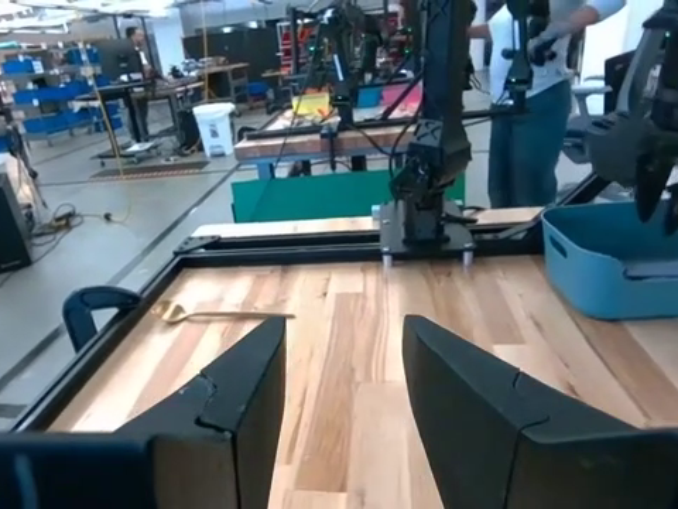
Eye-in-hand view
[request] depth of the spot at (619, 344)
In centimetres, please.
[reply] 44.9
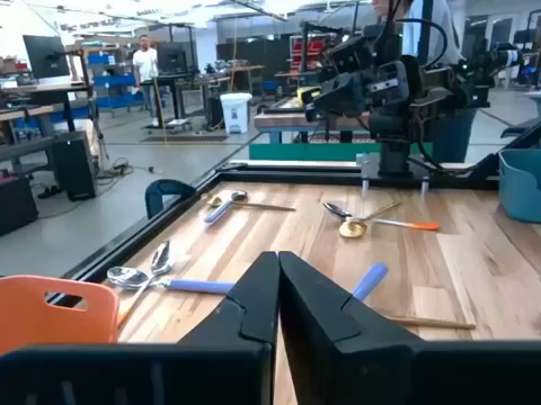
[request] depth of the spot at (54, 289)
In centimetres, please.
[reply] 30.0
